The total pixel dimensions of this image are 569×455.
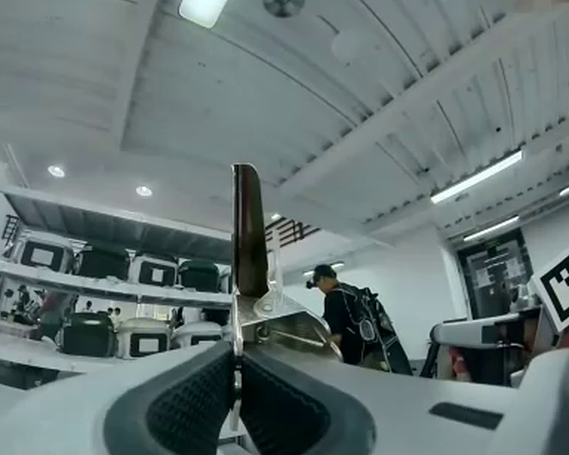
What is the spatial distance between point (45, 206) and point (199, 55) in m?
1.448

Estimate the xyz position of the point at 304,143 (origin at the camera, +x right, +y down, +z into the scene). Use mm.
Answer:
(222, -859, 2244)

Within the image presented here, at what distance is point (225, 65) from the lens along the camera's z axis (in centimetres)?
138.7

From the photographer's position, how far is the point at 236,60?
1365 millimetres

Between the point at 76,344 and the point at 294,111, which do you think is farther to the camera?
the point at 294,111

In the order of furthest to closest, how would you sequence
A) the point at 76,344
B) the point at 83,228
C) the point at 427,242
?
the point at 427,242 > the point at 83,228 > the point at 76,344

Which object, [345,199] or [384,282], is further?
[384,282]

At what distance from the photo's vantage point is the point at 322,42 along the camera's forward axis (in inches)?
52.54

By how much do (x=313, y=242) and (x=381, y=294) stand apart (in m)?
1.873

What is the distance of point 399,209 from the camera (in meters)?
3.764

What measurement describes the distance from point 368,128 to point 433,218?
314.5cm

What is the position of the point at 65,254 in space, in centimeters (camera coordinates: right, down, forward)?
(-119.1, 14.9, 85.6)

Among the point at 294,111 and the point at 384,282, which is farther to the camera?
the point at 384,282

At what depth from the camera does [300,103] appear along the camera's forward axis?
180.1 cm

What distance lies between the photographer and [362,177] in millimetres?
2904

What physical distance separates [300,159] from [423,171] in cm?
174.7

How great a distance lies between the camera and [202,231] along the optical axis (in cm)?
138.9

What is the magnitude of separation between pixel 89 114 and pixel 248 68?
1457 millimetres

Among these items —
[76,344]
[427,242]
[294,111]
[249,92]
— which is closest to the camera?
[76,344]

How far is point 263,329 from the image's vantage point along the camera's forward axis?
0.342 feet

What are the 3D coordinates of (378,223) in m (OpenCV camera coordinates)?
(1.694, -0.082, 4.031)

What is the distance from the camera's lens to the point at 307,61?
146.0cm

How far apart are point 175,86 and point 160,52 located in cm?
30.3
